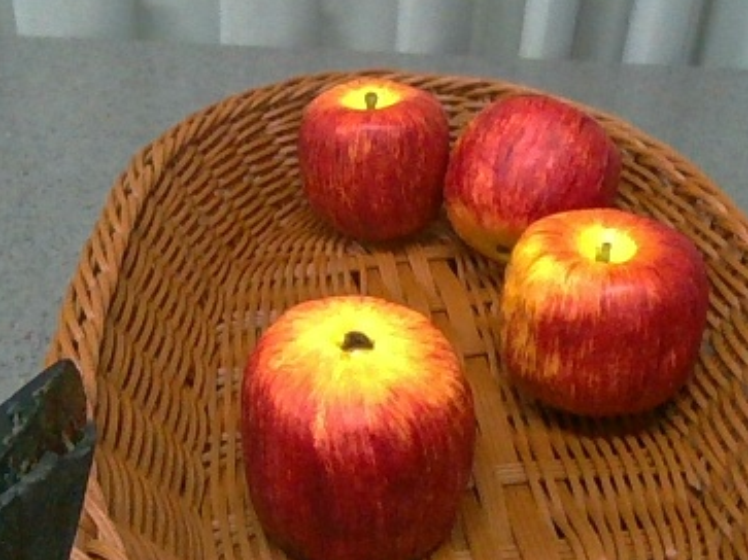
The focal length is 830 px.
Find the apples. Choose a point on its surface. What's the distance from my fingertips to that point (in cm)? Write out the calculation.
Where the fingertips would meet: pixel (413, 372), depth ~ 10.2 cm
Apples: pixel (359, 431), depth ~ 20.9 cm
Ahead = object depth - fingertip depth = 20.9 - 10.2 = 10.7 cm
Right of the fingertips ~ -0.4 cm
Down from the fingertips ~ 3.8 cm
Straight-line distance = sqrt(ahead**2 + right**2 + down**2) = sqrt(10.7**2 + (-0.4)**2 + 3.8**2) = 11.4 cm
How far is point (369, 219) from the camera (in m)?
0.356
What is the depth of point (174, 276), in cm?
32.0
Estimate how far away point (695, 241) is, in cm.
32.0
